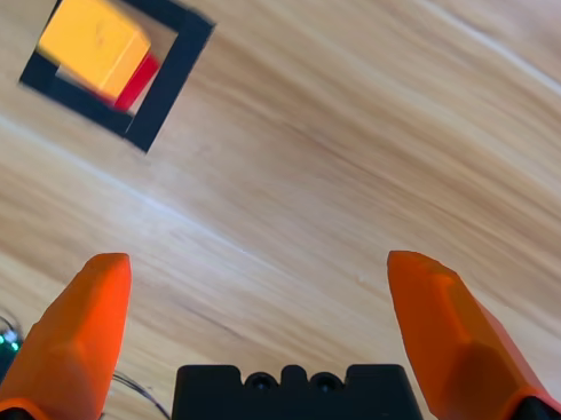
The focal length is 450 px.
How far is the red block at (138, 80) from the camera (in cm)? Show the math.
Real size ~ 4.1 cm
Endpoints: (120, 109), (154, 58)
Size in pixels = sqrt((154 - 120)**2 + (109 - 58)**2) = 61 px
Distance from the camera = focal length * real size / size in pixels = 450 * 4.1 / 61 = 30.2 cm
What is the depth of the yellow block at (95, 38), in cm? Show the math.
Real size ~ 4.1 cm
Endpoints: (71, 72), (117, 9)
Size in pixels = sqrt((117 - 71)**2 + (72 - 9)**2) = 78 px
Distance from the camera = focal length * real size / size in pixels = 450 * 4.1 / 78 = 23.7 cm
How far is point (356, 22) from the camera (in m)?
0.311
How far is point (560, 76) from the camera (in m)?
0.320
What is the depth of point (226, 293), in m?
0.350
